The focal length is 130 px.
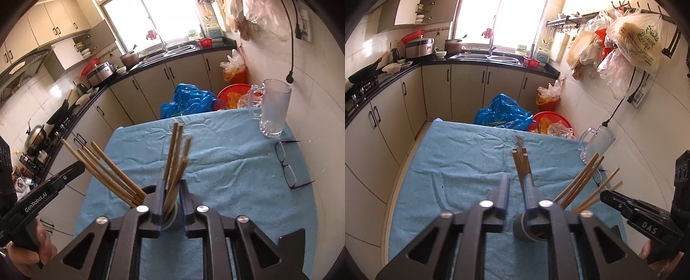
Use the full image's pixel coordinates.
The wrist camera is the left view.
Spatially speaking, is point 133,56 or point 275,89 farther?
point 133,56

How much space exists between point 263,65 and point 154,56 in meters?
1.264

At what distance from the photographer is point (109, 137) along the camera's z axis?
1.329 meters

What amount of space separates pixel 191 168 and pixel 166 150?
10.6cm

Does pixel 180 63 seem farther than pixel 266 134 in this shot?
Yes

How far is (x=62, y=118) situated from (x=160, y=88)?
107.2cm

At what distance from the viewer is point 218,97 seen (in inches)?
28.09

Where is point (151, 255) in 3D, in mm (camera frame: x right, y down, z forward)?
(-42, 238, 223)

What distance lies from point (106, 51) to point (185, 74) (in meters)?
1.299

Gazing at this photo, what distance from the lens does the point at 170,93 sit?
1348 millimetres

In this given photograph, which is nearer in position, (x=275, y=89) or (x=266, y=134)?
(x=275, y=89)

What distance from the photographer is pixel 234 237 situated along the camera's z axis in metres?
0.061

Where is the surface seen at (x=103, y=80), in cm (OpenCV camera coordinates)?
(-76.3, -79.2, 124.6)

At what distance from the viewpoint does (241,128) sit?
1.180 feet

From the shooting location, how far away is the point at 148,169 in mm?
382

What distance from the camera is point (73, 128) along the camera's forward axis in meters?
0.886

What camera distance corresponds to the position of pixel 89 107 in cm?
105.9
